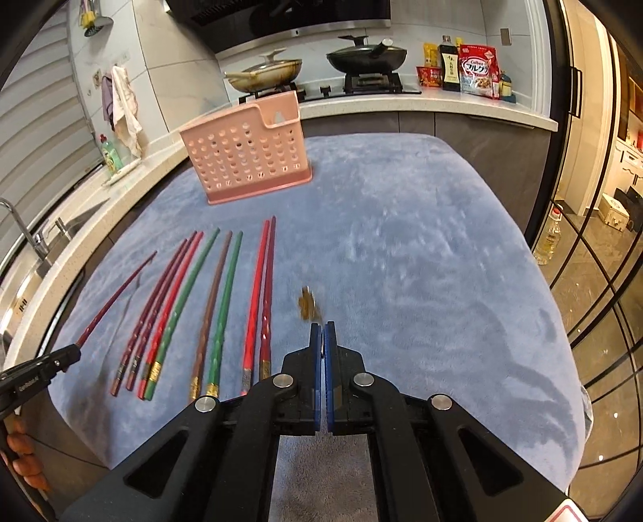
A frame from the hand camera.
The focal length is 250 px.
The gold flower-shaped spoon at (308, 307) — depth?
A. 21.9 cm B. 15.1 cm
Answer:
A
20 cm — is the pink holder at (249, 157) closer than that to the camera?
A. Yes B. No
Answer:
B
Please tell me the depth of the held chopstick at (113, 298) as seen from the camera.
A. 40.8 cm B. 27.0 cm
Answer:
B
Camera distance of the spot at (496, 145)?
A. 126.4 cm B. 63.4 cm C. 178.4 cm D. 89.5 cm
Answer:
B
